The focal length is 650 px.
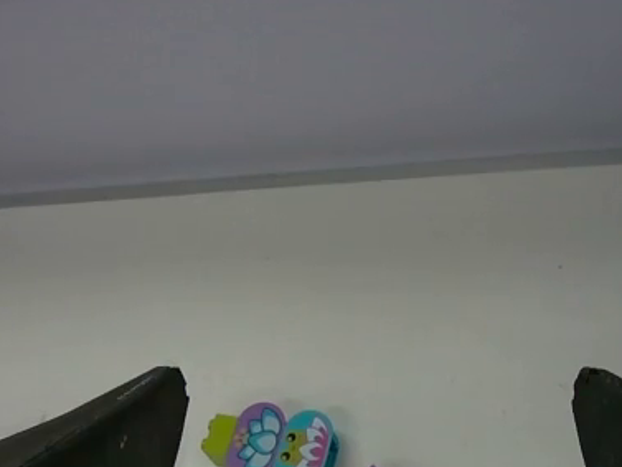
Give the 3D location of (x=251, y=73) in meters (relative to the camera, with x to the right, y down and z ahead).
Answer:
(-0.054, -0.148, 0.631)

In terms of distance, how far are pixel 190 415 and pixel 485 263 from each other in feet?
0.953

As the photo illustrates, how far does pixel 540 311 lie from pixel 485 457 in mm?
141

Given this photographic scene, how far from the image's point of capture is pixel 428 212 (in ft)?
2.073

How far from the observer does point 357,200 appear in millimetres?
658

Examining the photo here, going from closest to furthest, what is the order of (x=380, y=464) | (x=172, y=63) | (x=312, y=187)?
(x=380, y=464) → (x=172, y=63) → (x=312, y=187)

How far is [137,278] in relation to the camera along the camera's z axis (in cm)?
64.6

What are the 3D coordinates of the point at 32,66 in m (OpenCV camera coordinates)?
(-0.258, -0.154, 0.646)

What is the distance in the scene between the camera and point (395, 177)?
680mm

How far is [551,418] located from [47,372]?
0.438m

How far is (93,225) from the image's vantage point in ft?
2.307

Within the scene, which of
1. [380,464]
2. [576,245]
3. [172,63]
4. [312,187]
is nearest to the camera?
[380,464]

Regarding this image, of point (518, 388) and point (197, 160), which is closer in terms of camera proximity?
point (518, 388)

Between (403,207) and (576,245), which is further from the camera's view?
(403,207)

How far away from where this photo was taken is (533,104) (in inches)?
24.85

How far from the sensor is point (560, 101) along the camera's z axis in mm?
625

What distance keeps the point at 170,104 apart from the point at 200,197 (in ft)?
0.318

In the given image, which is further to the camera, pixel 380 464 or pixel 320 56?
pixel 320 56

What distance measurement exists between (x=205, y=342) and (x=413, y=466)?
217mm

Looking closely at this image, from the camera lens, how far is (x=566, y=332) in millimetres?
523

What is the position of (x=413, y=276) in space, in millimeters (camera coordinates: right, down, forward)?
(94, 39, 588)

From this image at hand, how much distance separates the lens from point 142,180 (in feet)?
2.462

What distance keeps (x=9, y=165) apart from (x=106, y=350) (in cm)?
27.5
